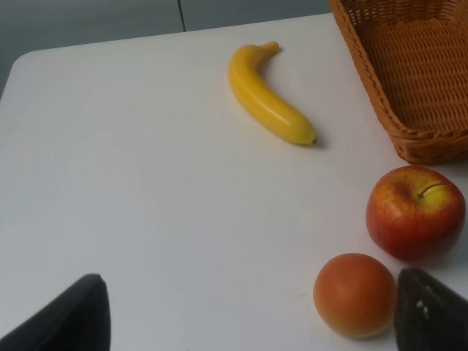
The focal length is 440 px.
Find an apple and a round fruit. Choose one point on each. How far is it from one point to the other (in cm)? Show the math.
Apple: at (414, 212), depth ≈ 36.4 cm
Round fruit: at (355, 295), depth ≈ 33.8 cm
Difference across the image ≈ 8.2 cm
Depth difference = 36.4 - 33.8 = 2.6 cm
Distance = √(difference across the image² + depth difference²) = √(8.2² + 2.6²) = 8.6 cm
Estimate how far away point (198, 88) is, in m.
0.575
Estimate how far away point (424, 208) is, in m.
0.365
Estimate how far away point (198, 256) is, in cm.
42.4
